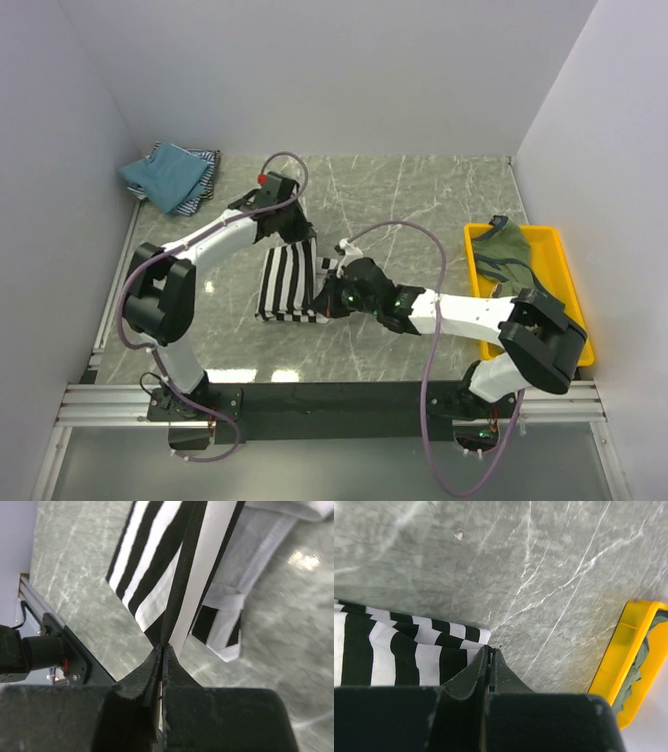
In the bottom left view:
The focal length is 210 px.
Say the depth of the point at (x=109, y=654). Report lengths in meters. 0.320
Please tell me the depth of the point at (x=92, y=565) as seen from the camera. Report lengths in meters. 0.334
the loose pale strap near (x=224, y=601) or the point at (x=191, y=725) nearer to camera point at (x=191, y=725)
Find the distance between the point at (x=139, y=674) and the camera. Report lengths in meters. 0.093
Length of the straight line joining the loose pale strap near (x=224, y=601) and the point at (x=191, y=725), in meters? 0.159
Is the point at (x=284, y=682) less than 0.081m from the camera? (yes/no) no
